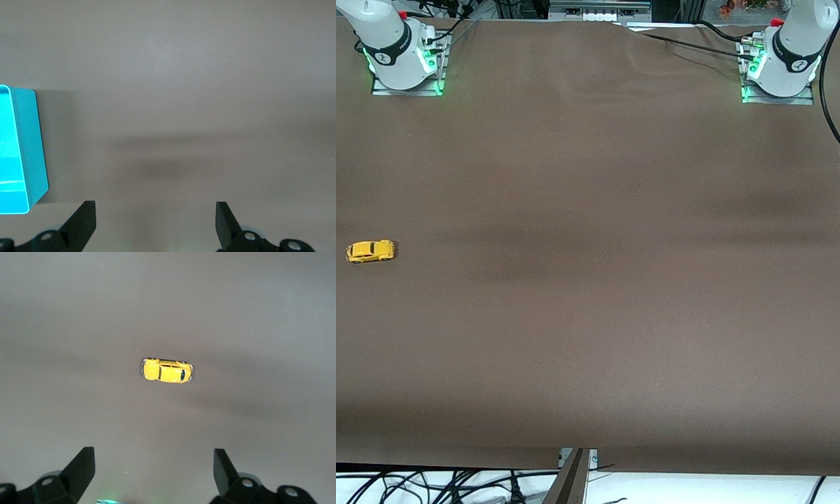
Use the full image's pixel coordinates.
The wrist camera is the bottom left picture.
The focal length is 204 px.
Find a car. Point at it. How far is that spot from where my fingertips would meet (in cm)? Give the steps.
Where the fingertips would meet: pixel (155, 452), depth: about 16.4 cm
Car: pixel (167, 370), depth: about 43.0 cm
Forward = object depth - fingertip depth = 43.0 - 16.4 = 26.6 cm
Right of the fingertips: about 0.6 cm
Down from the fingertips: about -7.8 cm
Distance = sqrt(forward^2 + right^2 + down^2) = sqrt(26.6^2 + 0.6^2 + (-7.8)^2) = 27.7 cm
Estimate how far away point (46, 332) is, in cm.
43.9
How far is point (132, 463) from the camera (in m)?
0.56
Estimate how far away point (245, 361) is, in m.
0.46
